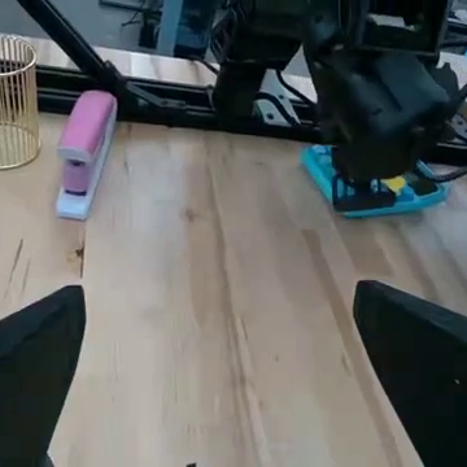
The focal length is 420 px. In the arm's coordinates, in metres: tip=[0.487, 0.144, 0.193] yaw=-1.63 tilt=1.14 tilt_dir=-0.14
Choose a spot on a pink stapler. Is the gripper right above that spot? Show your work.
Pink stapler: at (83, 149)
Going straight down, the gripper lands: below the image
Error right in the image ≈ -0.074 m
Error up in the image ≈ 0.228 m
Image right, in the arm's axes = (cos(yaw), sin(yaw)) = (cos(-1.63), sin(-1.63)) = (-0.059, -0.998)
Image up, in the arm's axes = (-sin(yaw), cos(yaw)) = (0.998, -0.059)
Move = error right × image right + error up × image up = -0.074 × (-0.059, -0.998) + 0.228 × (0.998, -0.059) = (0.232, 0.060) m
Target = tip + move = (0.487, 0.144) + (0.232, 0.060) = (0.719, 0.204) m
Distance to move = √(0.232² + 0.060²) = 0.240 m
Lined up (within 0.02 m)? 0.240 ≥ 0.02, so no
